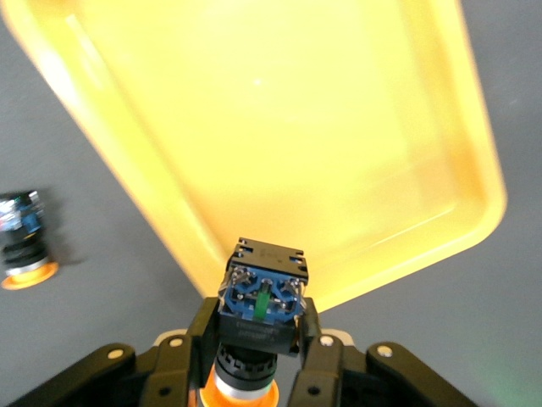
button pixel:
264,297
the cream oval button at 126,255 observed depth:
not in this picture
